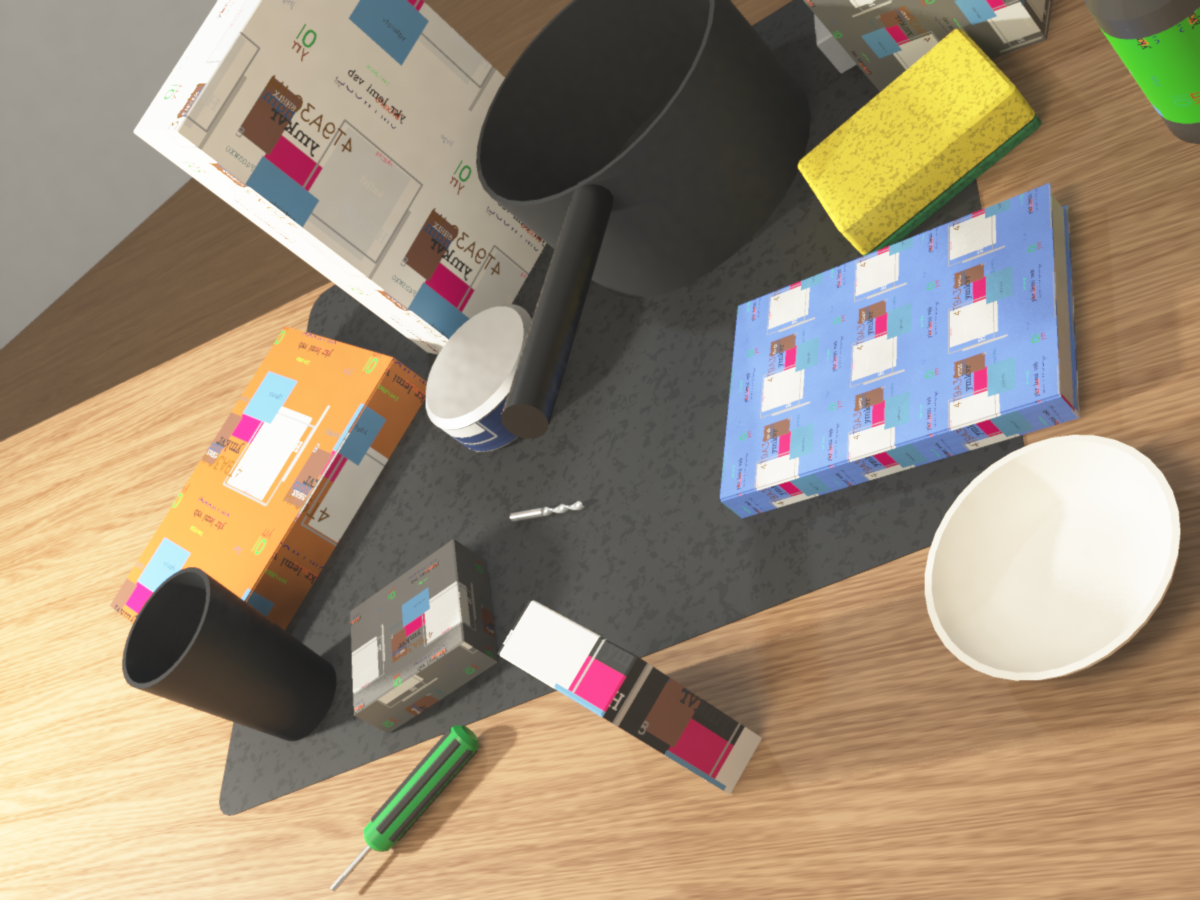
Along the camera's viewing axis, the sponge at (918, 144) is 75.7cm out.
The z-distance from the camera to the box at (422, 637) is 82.2cm.
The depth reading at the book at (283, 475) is 98.8cm.
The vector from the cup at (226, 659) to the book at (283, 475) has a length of 17.9cm.
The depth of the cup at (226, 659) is 83.7cm.
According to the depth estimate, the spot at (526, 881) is 72.5cm from the camera.
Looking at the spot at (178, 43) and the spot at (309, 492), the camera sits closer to the spot at (309, 492).
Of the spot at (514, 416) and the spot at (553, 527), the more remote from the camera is the spot at (553, 527).
